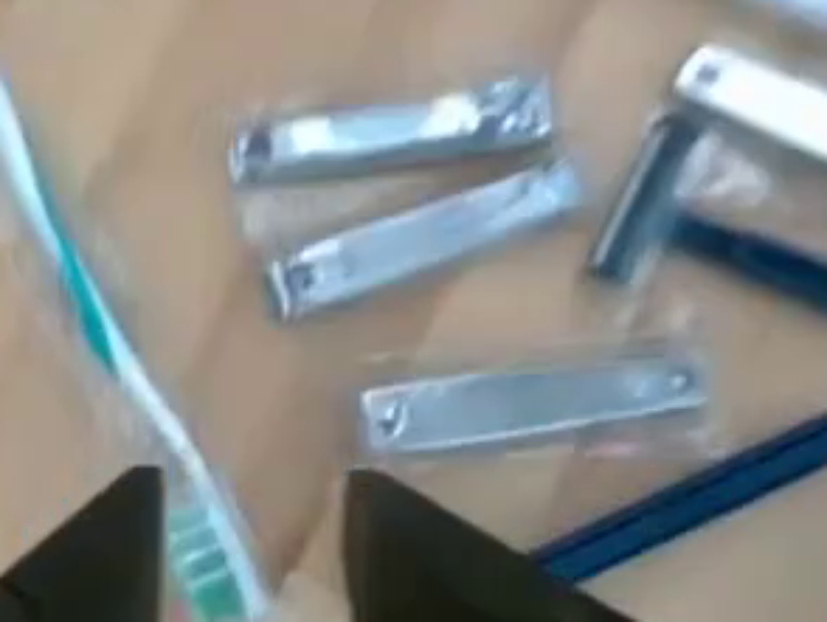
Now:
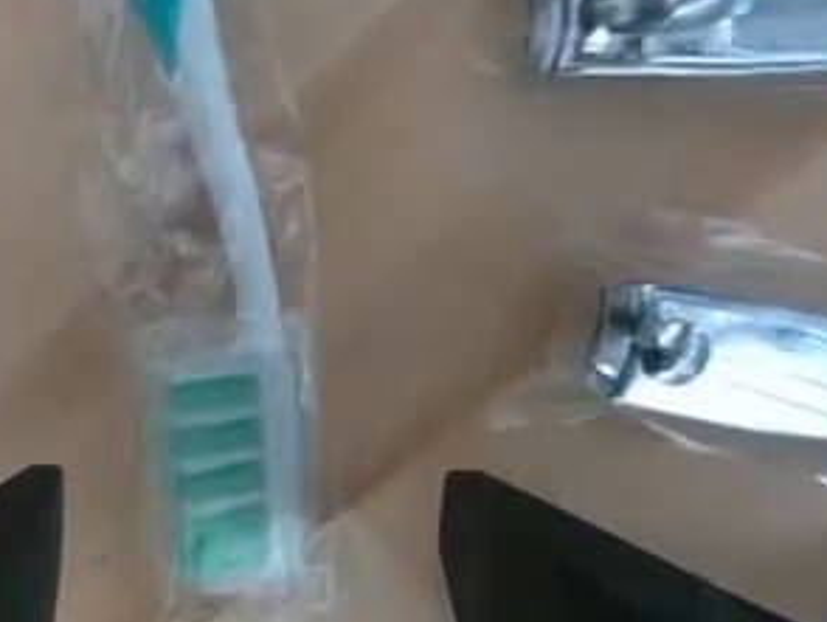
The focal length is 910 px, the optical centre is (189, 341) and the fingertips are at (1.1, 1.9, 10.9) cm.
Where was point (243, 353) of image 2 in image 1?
[200, 497]
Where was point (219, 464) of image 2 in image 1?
[200, 555]
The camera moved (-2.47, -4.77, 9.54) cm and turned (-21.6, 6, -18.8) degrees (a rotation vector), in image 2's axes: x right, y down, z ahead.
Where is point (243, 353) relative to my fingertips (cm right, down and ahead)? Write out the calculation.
Match in image 1: (200, 497)
Lens distortion: small
With the camera's turn undone = (200, 497) rotated by (21.6, -6, 18.8) degrees = (110, 135)
Shift in y = 135 − 353 = -218 px
Pixels from centre = 135 − 341 = -206 px
Depth = (focal length × move down − pixels from centre × move ahead) / shift = (910 × (-4.77) − (-206) × 9.54) / (-218) = (-4340.7 − (-1965.24)) / (-218) = -2375.46 / (-218) = 10.9 cm
Right of the camera = (x − centre x) × depth / focal length = (243 − 189) × 10.9 / 910 = 0.6 cm
Down from the camera = (y − centre y) × depth / focal length = (353 − 341) × 10.9 / 910 = 0.1 cm
Offset = (right, down, depth) − fingertips = (0.6, 0.1, 10.9) − (1.1, 1.9, 10.9) = (-0.5, -1.8, 0.0) cm
Between the fingers? maybe
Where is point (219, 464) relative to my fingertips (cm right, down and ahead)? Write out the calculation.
Match in image 1: (200, 555)
Lens distortion: small
With the camera's turn undone = (200, 555) rotated by (21.6, -6, 18.8) degrees = (93, 190)
Shift in y = 190 − 464 = -274 px
Pixels from centre = 190 − 341 = -151 px
Depth = (focal length × move down − pixels from centre × move ahead) / shift = (910 × (-4.77) − (-151) × 9.54) / (-274) = (-4340.7 − (-1440.54)) / (-274) = -2900.16 / (-274) = 10.6 cm
Right of the camera = (x − centre x) × depth / focal length = (219 − 189) × 10.6 / 910 = 0.3 cm
Down from the camera = (y − centre y) × depth / focal length = (464 − 341) × 10.6 / 910 = 1.4 cm
Offset = (right, down, depth) − fingertips = (0.3, 1.4, 10.6) − (1.1, 1.9, 10.9) = (-0.8, -0.5, -0.3) cm
Between the fingers? yes
